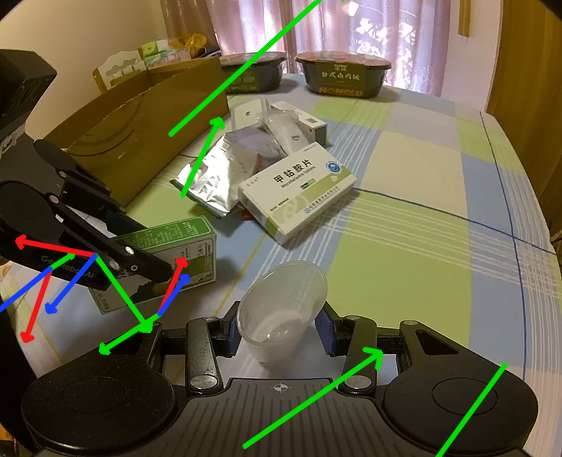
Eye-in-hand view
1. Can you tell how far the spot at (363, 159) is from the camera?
347 mm
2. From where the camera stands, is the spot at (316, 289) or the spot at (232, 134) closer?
The spot at (316, 289)
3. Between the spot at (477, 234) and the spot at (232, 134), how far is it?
321 mm
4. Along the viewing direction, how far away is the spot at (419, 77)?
1089 mm
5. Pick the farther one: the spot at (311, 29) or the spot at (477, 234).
The spot at (311, 29)
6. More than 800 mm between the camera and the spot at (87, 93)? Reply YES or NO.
YES
